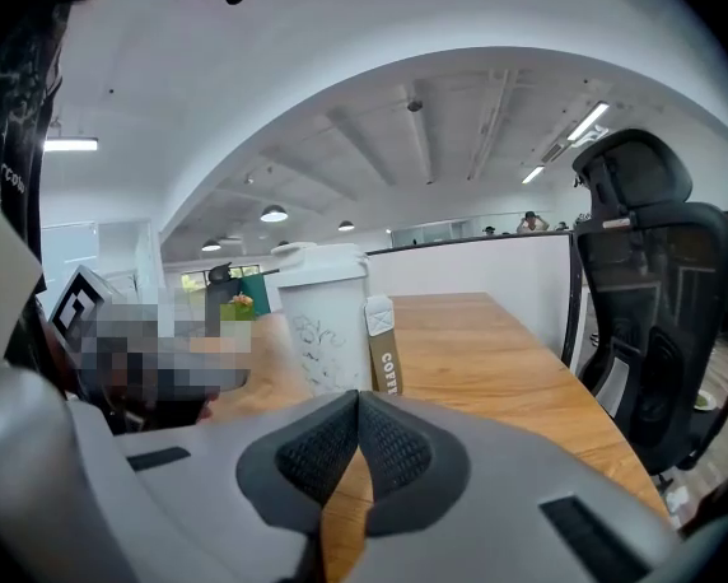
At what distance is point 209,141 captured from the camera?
1.427 meters

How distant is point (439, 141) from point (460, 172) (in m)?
1.862

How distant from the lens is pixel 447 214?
5.408m

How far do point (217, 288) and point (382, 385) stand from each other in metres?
1.946

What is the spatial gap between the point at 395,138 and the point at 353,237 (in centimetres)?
337.2

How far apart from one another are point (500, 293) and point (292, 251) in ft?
3.138

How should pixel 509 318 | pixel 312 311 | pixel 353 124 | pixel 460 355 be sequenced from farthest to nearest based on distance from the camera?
pixel 353 124 → pixel 509 318 → pixel 460 355 → pixel 312 311

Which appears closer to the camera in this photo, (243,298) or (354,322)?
(354,322)

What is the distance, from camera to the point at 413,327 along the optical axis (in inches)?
19.71

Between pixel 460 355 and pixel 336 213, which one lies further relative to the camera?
pixel 336 213

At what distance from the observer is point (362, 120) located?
112.64 inches

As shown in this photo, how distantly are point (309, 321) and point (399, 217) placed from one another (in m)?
6.272

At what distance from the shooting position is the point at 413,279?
3.078 feet

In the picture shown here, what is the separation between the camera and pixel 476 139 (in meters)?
3.330

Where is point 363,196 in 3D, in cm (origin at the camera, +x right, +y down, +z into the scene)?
(-0.9, -315.6, 600.6)

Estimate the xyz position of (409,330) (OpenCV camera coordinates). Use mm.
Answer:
(116, 100, 481)

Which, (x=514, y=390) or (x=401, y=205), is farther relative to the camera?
(x=401, y=205)

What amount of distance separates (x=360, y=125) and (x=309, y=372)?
431.5 centimetres

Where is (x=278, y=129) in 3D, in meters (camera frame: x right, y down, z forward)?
(-0.705, -1.360, 1.237)

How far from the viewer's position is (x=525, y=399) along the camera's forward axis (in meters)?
0.180

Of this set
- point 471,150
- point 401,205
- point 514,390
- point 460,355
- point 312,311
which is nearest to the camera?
point 312,311

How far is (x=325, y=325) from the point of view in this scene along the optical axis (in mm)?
144

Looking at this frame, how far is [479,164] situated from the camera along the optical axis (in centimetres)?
426.7
